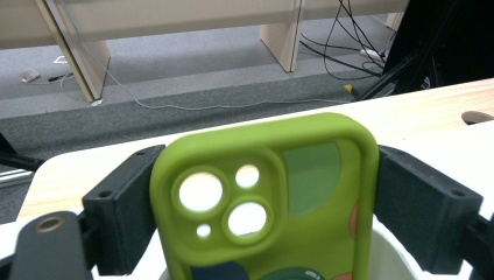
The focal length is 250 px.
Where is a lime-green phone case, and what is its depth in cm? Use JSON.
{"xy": [262, 187], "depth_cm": 7.3}
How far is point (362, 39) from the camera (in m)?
1.977
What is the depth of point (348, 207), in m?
0.079
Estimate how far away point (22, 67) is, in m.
1.705
